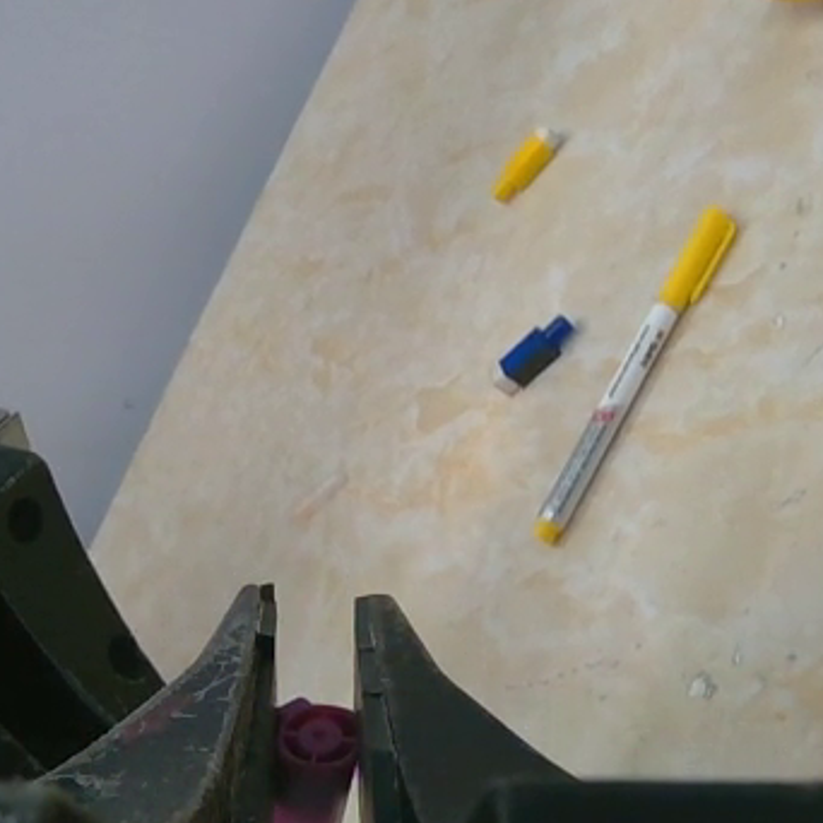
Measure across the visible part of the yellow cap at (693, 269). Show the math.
Physical size ≈ 3.9 cm
Edge pixels: (672, 307), (724, 215)
Size in pixels = √((724 - 672)² + (307 - 215)²) = 106 px
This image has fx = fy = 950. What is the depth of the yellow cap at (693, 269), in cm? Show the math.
Depth = focal length × physical size / size in pixels = 950 × 3.9 / 106 = 35.0 cm
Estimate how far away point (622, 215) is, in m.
0.41
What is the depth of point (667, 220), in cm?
38.2
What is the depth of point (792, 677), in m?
0.27
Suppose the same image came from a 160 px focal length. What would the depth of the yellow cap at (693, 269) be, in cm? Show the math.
Depth = focal length × physical size / size in pixels = 160 × 3.9 / 106 = 5.9 cm
